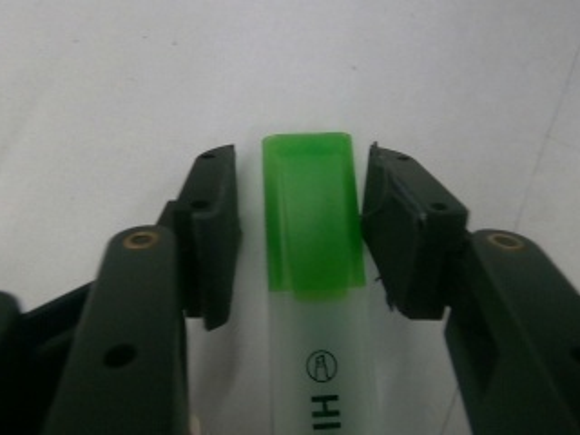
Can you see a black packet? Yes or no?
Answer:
No.
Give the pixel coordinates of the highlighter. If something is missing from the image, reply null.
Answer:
(312, 218)
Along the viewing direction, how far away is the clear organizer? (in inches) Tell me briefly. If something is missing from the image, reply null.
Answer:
null
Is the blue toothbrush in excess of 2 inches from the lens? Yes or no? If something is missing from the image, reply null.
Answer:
null
